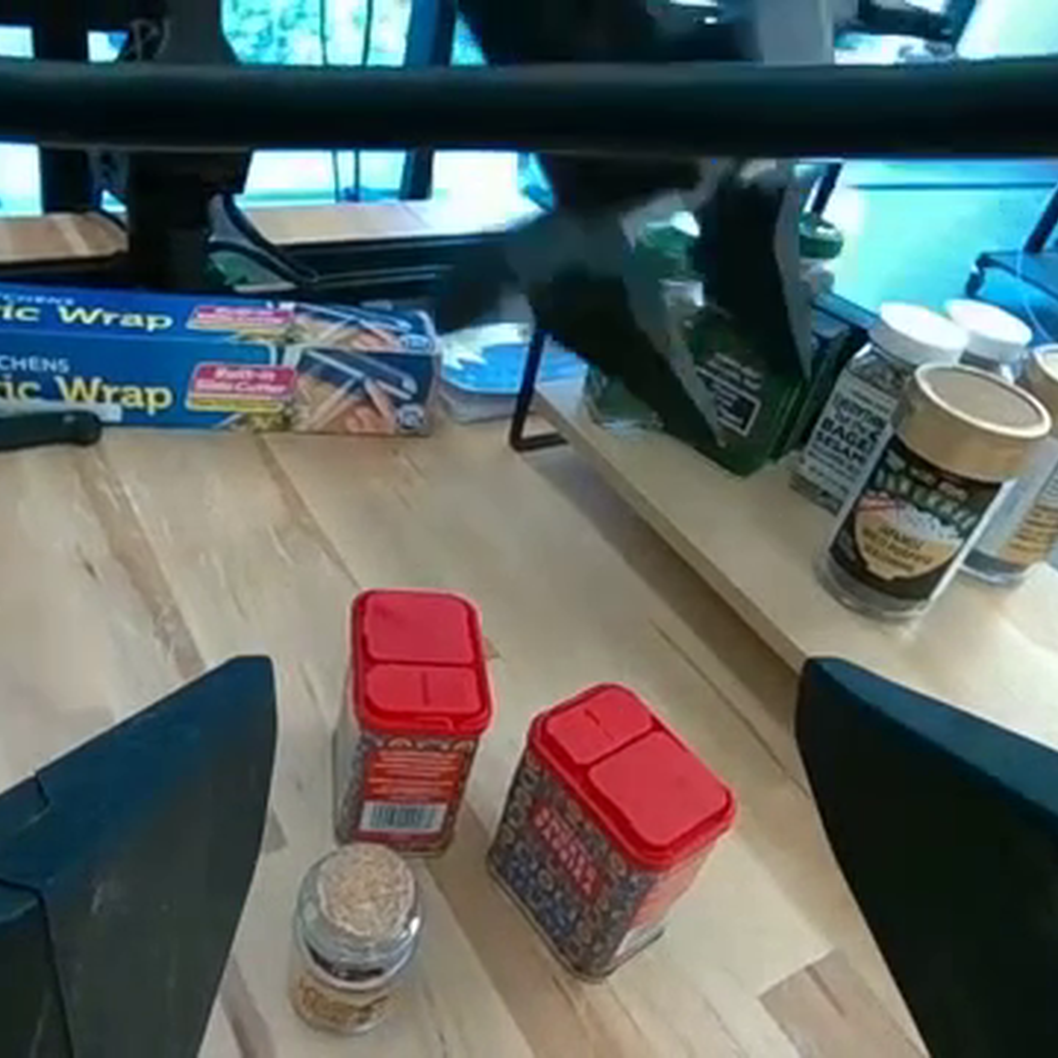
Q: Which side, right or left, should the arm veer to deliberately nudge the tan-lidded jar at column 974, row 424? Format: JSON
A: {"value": "right"}
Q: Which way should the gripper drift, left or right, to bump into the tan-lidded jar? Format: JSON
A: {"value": "right"}
